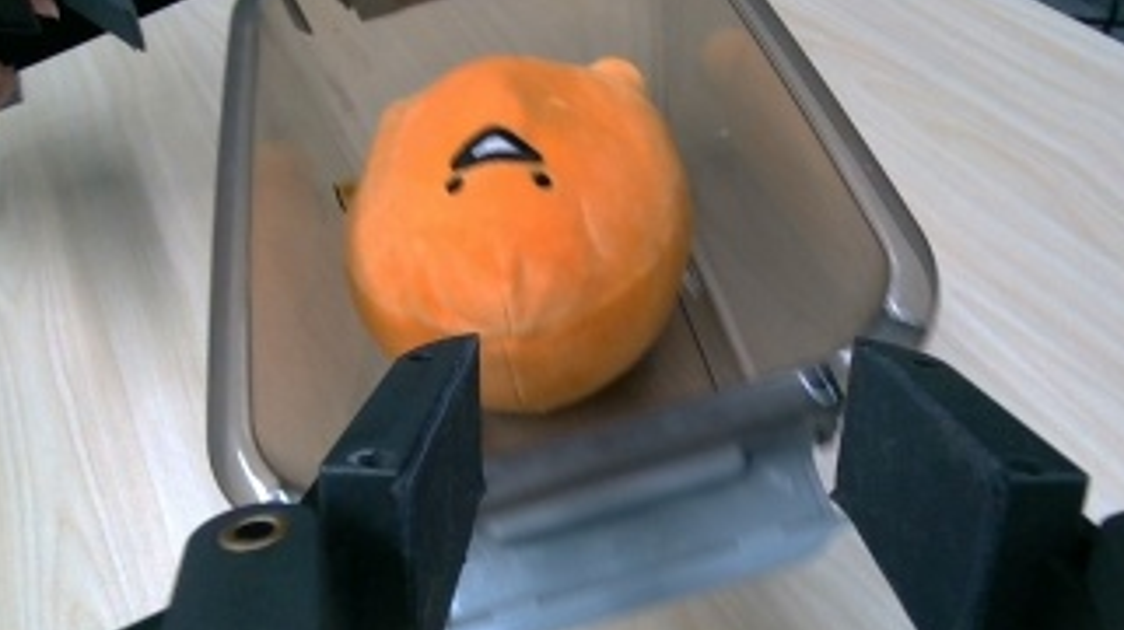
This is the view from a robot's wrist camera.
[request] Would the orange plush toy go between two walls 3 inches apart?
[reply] No
